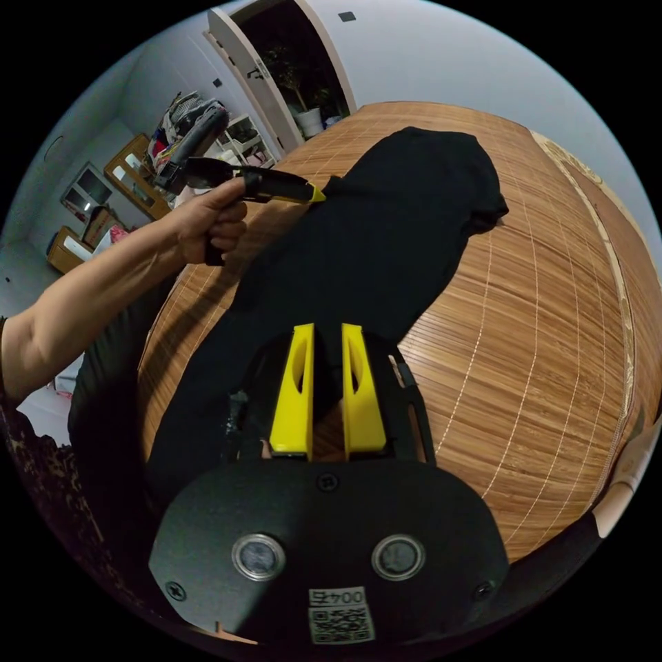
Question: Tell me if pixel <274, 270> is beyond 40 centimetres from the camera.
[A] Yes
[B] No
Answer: B

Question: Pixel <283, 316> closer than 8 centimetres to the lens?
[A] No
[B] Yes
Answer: A

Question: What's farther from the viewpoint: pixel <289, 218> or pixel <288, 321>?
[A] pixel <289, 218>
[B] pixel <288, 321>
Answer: A

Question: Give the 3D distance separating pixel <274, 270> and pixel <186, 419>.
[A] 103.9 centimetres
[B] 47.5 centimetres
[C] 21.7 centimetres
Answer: C

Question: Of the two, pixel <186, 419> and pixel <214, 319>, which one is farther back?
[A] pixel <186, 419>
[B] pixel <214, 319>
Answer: B

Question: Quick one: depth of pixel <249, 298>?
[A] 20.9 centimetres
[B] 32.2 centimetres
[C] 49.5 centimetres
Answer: A

